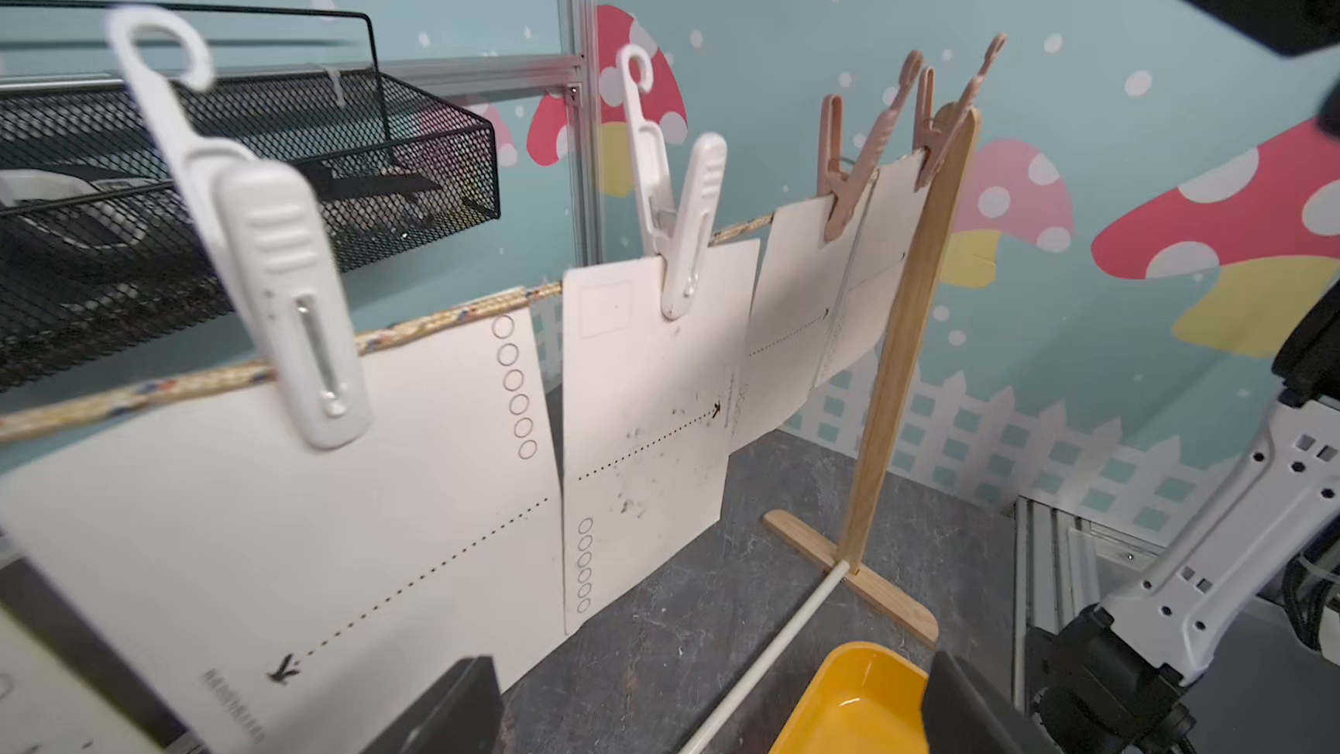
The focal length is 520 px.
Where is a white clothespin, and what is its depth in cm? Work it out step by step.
Pixel: (248, 197)
Edges: (201, 239), (310, 187)
Size in pixels = sqrt((310 - 201)**2 + (239 - 187)**2) = 121 px
Physical size ~ 1.9 cm
Distance from the camera = focal length * physical size / size in pixels = 520 * 1.9 / 121 = 8.2 cm
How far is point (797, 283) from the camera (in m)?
0.256
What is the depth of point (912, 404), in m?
0.744
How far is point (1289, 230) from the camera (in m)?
0.483
